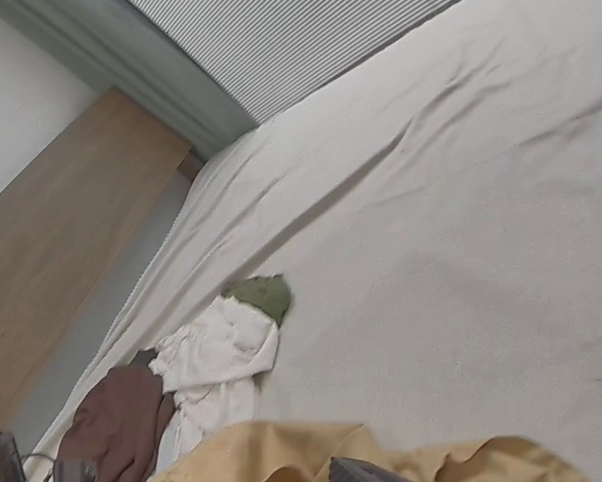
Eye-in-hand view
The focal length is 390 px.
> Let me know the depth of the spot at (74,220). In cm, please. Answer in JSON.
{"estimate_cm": 99}
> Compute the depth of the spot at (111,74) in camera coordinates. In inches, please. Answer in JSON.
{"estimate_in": 49}
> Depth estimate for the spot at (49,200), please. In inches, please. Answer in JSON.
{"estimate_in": 38}
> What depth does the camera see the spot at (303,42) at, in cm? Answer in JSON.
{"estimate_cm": 123}
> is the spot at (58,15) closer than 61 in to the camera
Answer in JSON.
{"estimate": true}
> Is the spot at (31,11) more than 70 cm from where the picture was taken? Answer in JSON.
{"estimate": true}
